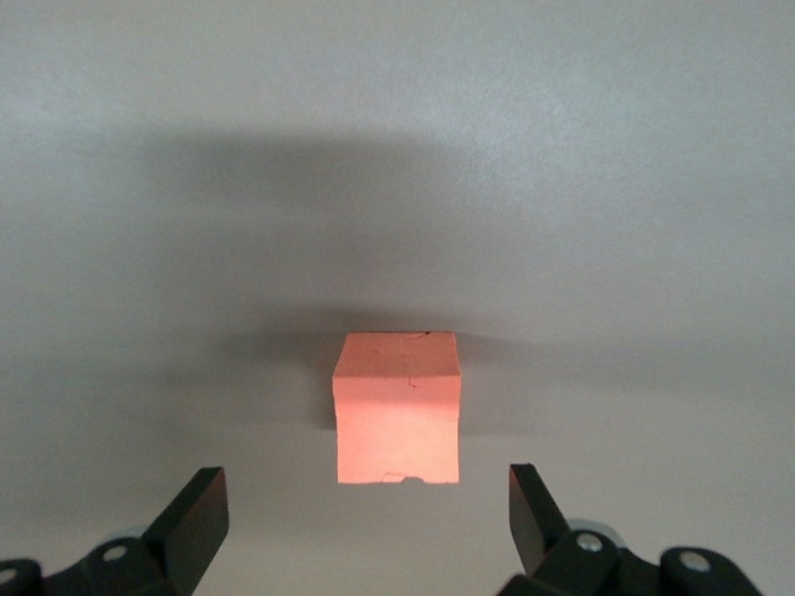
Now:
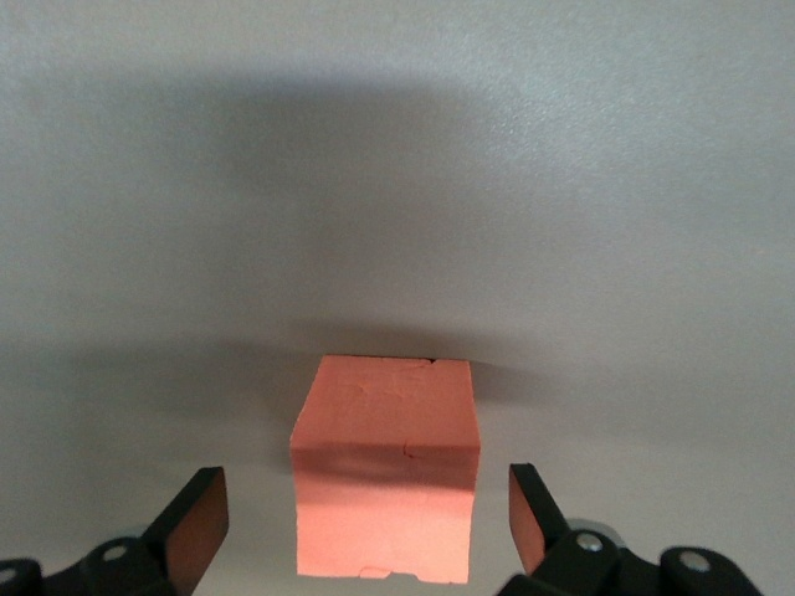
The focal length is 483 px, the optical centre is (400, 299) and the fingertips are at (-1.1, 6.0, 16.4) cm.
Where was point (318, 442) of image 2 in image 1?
[350, 380]
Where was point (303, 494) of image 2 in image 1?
[341, 419]
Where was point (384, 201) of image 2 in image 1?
[387, 219]
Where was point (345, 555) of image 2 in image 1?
[372, 465]
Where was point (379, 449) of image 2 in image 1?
[392, 383]
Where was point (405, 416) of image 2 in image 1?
[409, 364]
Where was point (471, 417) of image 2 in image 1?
[456, 363]
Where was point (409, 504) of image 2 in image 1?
[414, 423]
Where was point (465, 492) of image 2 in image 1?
[453, 412]
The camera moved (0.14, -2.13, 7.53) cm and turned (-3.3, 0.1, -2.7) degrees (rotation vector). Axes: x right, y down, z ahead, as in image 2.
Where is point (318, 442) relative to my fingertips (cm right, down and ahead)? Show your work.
Same point in image 1: (350, 380)
Lens distortion: small
With the camera's turn undone = (350, 380) rotated by (3.3, -0.1, 2.7) degrees = (346, 349)
Shift in y = 349 - 442 = -93 px
Pixels from centre = 349 - 299 = 50 px
Depth = (focal length × move down - pixels from centre × move ahead) / shift = (483 × (-2.13) - 50 × 7.53) / (-93) = (-1028.79 - 376.5) / (-93) = -1405.29 / (-93) = 15.1 cm
Right of the camera = (x - centre x) × depth / focal length = (318 - 400) × 15.1 / 483 = -2.6 cm
Down from the camera = (y - centre y) × depth / focal length = (442 - 299) × 15.1 / 483 = 4.5 cm
Offset = (right, down, depth) - fingertips = (-2.6, 4.5, 15.1) - (-1.1, 6.0, 16.4) = (-1.5, -1.5, -1.3) cm
Would closing now pinch that exact spot? maybe
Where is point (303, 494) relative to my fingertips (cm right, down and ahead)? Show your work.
Same point in image 1: (341, 419)
Lens distortion: small
With the camera's turn undone = (341, 419) rotated by (3.3, -0.1, 2.7) degrees = (336, 387)
Shift in y = 387 - 494 = -107 px
Pixels from centre = 387 - 299 = 88 px
Depth = (focal length × move down - pixels from centre × move ahead) / shift = (483 × (-2.13) - 88 × 7.53) / (-107) = (-1028.79 - 662.64) / (-107) = -1691.43 / (-107) = 15.8 cm
Right of the camera = (x - centre x) × depth / focal length = (303 - 400) × 15.8 / 483 = -3.2 cm
Down from the camera = (y - centre y) × depth / focal length = (494 - 299) × 15.8 / 483 = 6.4 cm
Offset = (right, down, depth) - fingertips = (-3.2, 6.4, 15.8) - (-1.1, 6.0, 16.4) = (-2.1, 0.4, -0.6) cm
Would closing now pinch that exact spot? maybe
